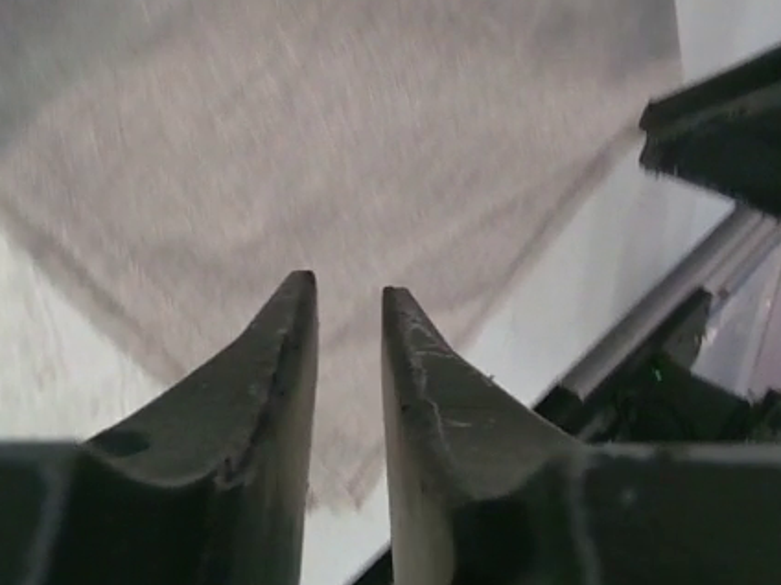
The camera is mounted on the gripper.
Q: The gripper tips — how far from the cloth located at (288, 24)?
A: 9.2 centimeters.
